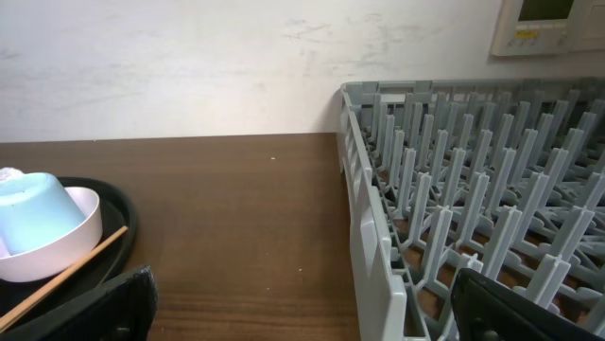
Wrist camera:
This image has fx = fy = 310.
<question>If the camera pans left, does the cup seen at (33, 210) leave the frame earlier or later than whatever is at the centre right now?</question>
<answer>later</answer>
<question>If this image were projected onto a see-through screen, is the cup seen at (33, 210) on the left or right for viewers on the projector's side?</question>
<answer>left</answer>
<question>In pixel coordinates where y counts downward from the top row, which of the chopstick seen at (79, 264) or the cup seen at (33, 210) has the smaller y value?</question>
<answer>the cup</answer>
